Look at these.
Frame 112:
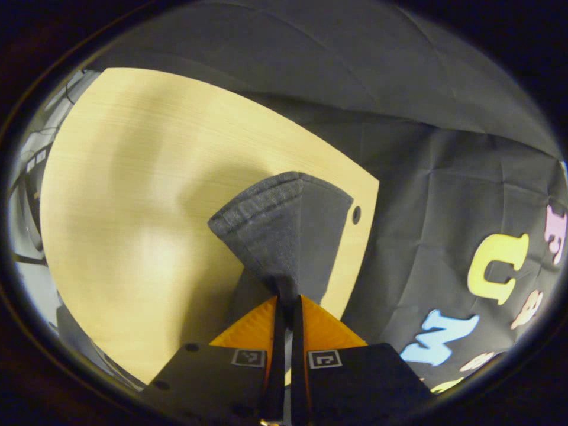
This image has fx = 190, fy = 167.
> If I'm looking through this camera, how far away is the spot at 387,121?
822 mm
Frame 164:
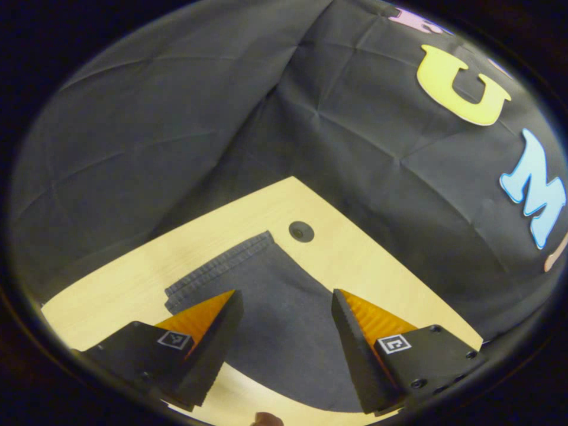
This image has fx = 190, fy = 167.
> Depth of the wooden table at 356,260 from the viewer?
371 mm
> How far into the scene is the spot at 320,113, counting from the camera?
621 mm
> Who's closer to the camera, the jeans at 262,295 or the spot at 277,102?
the jeans at 262,295
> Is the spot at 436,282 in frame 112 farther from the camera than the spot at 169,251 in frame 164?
yes
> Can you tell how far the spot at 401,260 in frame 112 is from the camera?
672 mm
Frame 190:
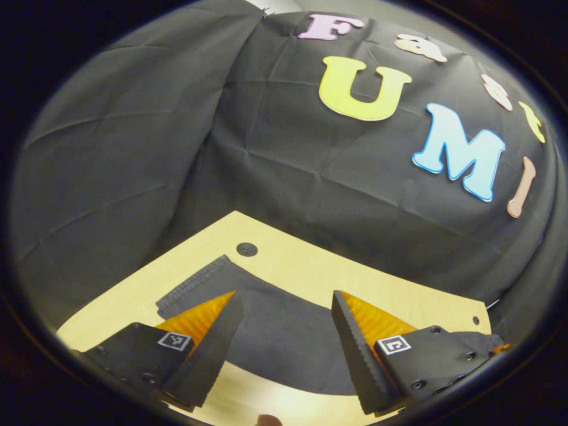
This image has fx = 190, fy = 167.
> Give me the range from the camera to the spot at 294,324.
306 mm
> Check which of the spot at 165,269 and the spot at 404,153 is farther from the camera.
the spot at 404,153
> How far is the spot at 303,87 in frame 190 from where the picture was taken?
589 mm
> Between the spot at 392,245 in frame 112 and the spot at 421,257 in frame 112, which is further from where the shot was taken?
the spot at 392,245 in frame 112
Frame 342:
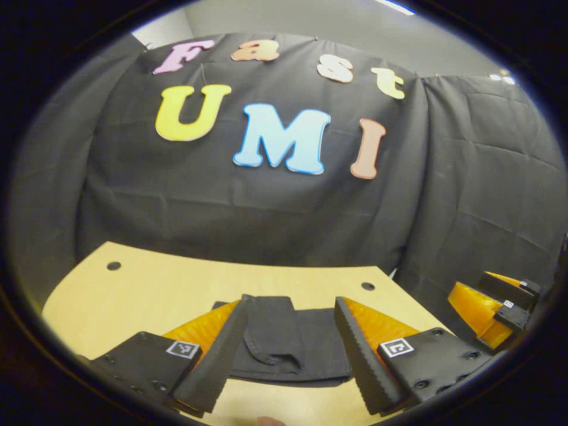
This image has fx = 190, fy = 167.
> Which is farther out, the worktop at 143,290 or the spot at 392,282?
the spot at 392,282
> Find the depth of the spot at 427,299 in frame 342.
618 mm
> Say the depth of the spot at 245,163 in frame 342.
703 mm
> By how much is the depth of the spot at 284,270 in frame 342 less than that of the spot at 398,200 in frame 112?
118 mm
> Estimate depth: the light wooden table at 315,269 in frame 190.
467 mm
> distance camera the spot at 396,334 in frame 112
558 mm
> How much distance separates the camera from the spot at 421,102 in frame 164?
349 mm
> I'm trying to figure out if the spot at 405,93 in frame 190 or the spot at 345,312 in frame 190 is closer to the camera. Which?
the spot at 345,312 in frame 190
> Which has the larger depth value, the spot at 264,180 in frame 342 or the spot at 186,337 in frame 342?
the spot at 264,180 in frame 342
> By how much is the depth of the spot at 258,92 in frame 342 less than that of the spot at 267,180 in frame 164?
307 mm
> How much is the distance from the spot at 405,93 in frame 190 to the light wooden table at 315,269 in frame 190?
738 mm
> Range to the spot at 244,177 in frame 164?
1059 mm
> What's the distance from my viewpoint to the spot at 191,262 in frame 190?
394 mm
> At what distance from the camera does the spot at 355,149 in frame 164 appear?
573 mm
